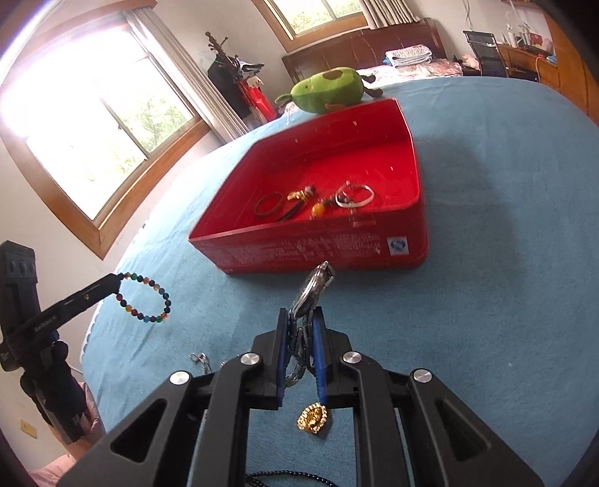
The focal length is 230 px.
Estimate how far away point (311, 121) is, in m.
0.313
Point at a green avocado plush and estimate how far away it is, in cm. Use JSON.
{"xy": [336, 88], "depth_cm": 41.7}
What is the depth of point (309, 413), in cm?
14.1
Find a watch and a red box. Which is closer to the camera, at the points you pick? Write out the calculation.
Watch: at (323, 274), depth ~ 11.9 cm
Red box: at (360, 144), depth ~ 31.7 cm
Comparison: 11.9 < 31.7
Closer: watch
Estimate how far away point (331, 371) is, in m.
0.074
